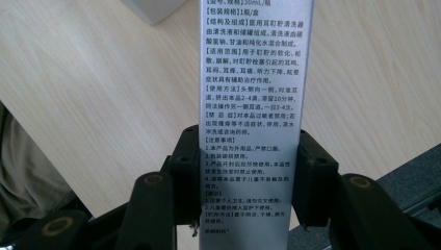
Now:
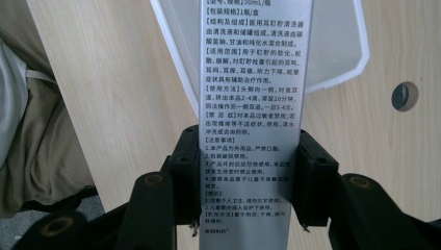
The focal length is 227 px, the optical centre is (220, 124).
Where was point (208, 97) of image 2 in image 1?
moved
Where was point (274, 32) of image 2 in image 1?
moved
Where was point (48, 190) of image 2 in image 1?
[29, 198]
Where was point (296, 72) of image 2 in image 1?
moved
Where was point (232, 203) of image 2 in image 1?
moved
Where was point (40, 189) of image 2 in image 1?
[20, 199]
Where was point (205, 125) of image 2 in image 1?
moved
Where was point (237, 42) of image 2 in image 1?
moved
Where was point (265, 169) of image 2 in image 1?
moved
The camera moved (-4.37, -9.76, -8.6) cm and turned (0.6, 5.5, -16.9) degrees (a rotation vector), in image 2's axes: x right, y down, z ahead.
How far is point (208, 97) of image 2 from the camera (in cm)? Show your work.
Match in image 1: it moved, so can't triangulate
Depth ≈ 7.8 cm
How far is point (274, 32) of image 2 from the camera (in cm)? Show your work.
Match in image 1: it moved, so can't triangulate
Depth ≈ 7.4 cm
